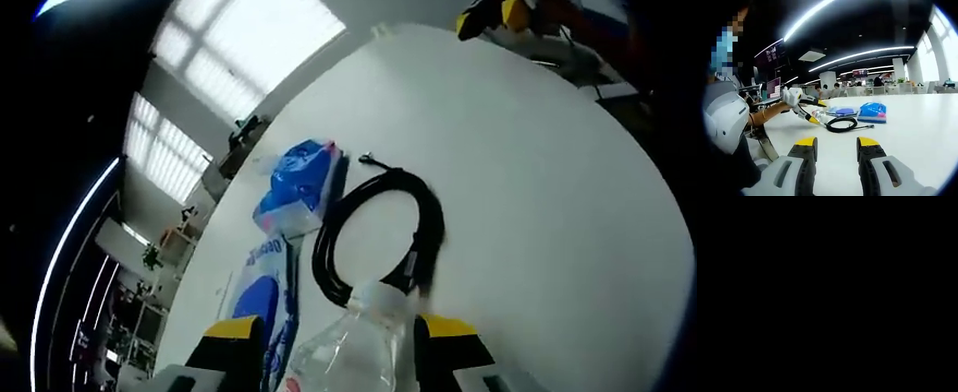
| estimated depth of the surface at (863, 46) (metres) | 3.53 |
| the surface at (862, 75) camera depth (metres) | 3.78 |
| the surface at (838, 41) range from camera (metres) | 3.00 |
